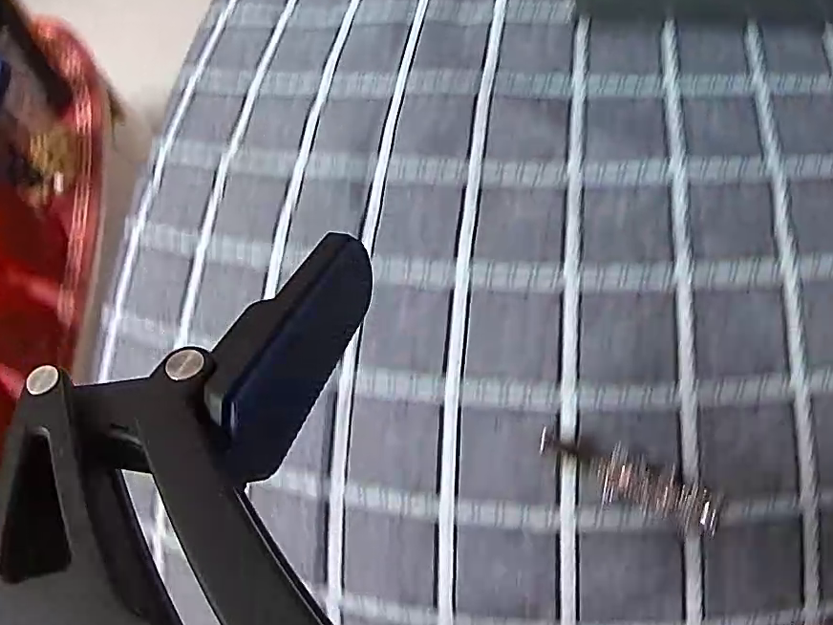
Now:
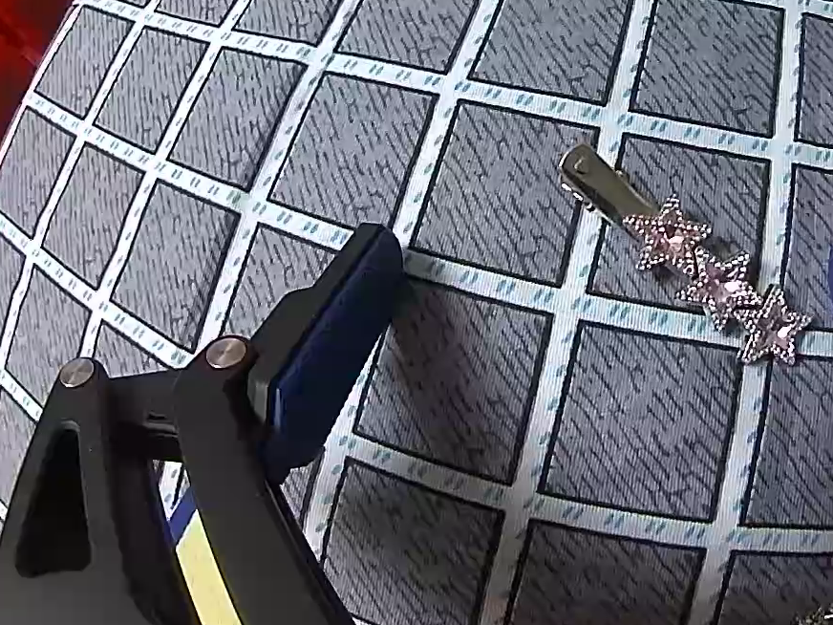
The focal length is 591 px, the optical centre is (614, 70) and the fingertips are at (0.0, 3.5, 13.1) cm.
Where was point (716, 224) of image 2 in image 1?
[650, 454]
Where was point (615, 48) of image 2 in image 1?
[558, 342]
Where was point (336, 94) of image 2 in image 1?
[368, 409]
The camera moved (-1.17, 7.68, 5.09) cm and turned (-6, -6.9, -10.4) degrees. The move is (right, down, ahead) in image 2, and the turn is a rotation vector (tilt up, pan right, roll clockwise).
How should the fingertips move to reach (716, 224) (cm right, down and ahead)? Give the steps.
In image 1: (650, 454)
Lens distortion: too large to triangulate
Estimated depth ≈ 12.2 cm
Right of the camera ≈ 2.2 cm
Down from the camera ≈ 3.3 cm
From the fingertips = (right, down, depth) - fingertips = (2.2, 3.3, 12.2) - (0.0, 3.5, 13.1) = (2.2, -0.2, -0.9) cm
If I closed now, would that point be between the fingertips? maybe
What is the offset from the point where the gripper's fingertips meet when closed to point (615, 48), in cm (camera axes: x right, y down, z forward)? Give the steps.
In image 1: (558, 342)
Lens distortion: too large to triangulate
Estimated depth ≈ 14.6 cm
Right of the camera = (x - centre x) · depth / focal length = (615 - 614) · 14.6 / 591 = 0.0 cm
Down from the camera = (y - centre y) · depth / focal length = (48 - 70) · 14.6 / 591 = -0.5 cm
From the fingertips = (right, down, depth) - fingertips = (0.0, -0.5, 14.6) - (0.0, 3.5, 13.1) = (0.0, -4.0, 1.5) cm
If I closed now, would that point be between the fingertips? no
